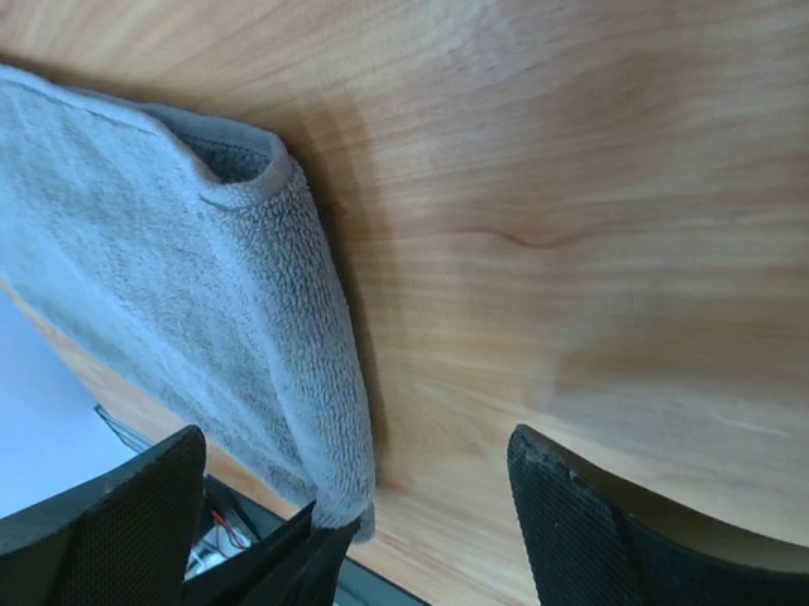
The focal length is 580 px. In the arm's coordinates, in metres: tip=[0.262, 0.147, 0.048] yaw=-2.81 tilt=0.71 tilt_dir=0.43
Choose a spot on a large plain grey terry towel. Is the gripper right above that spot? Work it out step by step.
Large plain grey terry towel: pixel (156, 228)
Where the gripper would land: (437, 355)
Error right in the image: about -0.105 m
Error up in the image: about -0.001 m
Image right, in the arm's axes = (cos(yaw), sin(yaw)) = (cos(-2.81), sin(-2.81)) = (-0.946, -0.326)
Image up, in the arm's axes = (-sin(yaw), cos(yaw)) = (0.326, -0.946)
Move = error right * image right + error up * image up = -0.105 * (-0.946, -0.326) + (-0.001) * (0.326, -0.946) = (0.099, 0.035) m
New position = tip + move = (0.262, 0.147) + (0.099, 0.035) = (0.361, 0.182) m
Distance to move = sqrt(0.099^2 + 0.035^2) = 0.105 m
Lined up (within 0.02 m)? 0.105 >= 0.02, so no
